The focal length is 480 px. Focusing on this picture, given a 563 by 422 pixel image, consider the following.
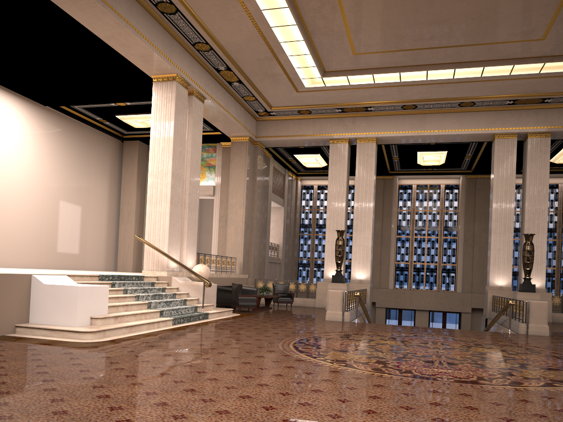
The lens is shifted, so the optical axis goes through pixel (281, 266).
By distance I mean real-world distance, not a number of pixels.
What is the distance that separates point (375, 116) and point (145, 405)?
52.0ft

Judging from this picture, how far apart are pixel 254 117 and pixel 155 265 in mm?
8440

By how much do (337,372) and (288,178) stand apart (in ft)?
63.2

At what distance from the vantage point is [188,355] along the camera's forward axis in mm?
6520

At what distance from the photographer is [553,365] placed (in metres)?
7.20

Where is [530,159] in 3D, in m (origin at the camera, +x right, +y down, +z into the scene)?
(8.44, -3.63, 16.43)

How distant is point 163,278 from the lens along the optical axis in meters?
12.8

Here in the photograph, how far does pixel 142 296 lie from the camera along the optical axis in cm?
1049

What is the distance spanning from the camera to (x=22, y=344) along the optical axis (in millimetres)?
6830

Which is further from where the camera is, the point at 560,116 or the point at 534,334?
the point at 560,116

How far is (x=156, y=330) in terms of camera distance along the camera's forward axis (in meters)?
9.02

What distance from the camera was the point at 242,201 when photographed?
18.4 meters

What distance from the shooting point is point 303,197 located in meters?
26.1

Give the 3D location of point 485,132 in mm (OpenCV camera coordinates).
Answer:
(7034, -4632, 16682)

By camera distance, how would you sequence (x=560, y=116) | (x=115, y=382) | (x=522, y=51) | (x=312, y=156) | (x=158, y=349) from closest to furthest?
(x=115, y=382) → (x=158, y=349) → (x=522, y=51) → (x=560, y=116) → (x=312, y=156)

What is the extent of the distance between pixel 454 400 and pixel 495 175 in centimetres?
1401

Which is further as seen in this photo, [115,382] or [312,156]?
[312,156]

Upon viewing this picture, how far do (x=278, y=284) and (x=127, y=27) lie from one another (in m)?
9.69

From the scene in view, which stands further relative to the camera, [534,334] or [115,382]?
[534,334]

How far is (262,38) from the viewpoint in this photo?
12.7 m

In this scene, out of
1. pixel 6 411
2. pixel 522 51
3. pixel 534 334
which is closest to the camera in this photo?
pixel 6 411

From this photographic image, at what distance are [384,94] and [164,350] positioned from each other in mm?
12649

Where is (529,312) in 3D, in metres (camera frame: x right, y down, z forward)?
(5.92, 1.11, 11.55)
